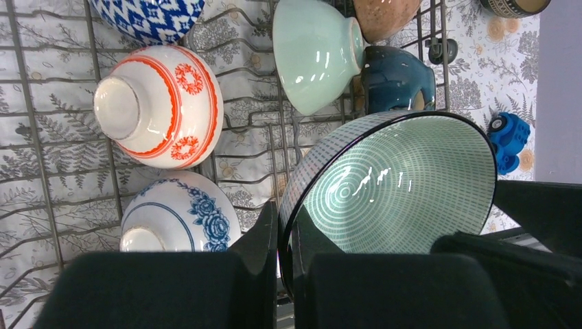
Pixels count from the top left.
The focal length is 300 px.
Compute the depth of the point at column 252, row 204 in camera coordinates. Give it in inches.
14.0 in
Quick one: depth of the point at column 171, row 99? Give it in inches.
8.9 in
Give the depth of the point at column 27, row 221 relative to the camera. Give it in inches.
10.9 in
Camera distance of the point at column 99, row 35? Give it in inches.
11.3 in
Guess how far the point at column 449, row 229 is from the lens. Give it in inches.
6.4 in
Distance of the point at column 186, row 188 from the lens? Give it in inches.
10.0 in
What is the distance between the point at column 186, row 188 and the point at column 449, row 229, measured point to point? Give it in inches.
7.9 in
